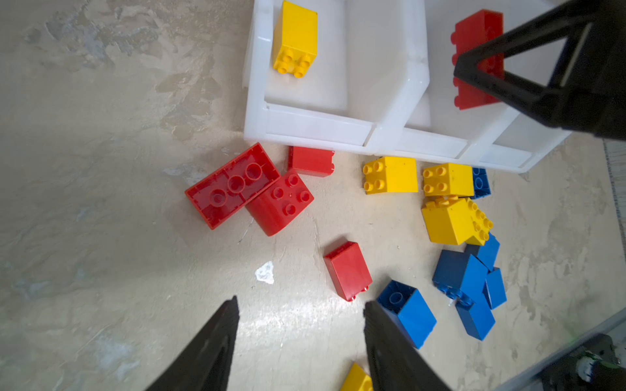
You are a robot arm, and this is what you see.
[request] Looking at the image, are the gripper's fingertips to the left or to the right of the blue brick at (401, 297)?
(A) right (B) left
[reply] B
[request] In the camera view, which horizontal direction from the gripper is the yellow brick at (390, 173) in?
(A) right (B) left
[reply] A
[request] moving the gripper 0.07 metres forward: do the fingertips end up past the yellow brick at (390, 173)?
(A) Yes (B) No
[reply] B
